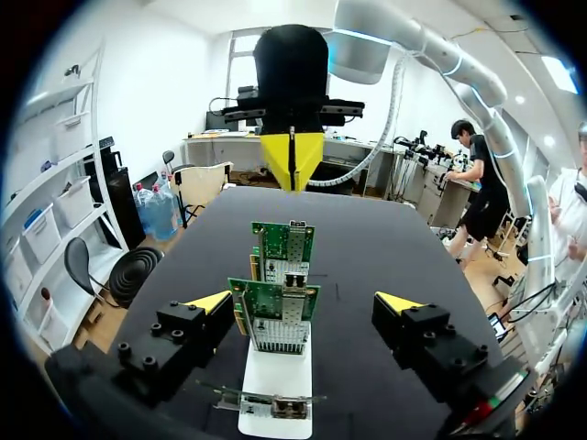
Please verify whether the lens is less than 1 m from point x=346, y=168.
No
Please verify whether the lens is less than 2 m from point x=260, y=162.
No
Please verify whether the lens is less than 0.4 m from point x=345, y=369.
Yes
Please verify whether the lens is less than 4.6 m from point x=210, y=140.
Yes
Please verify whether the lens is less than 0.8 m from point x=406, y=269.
Yes
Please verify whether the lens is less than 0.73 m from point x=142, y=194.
No
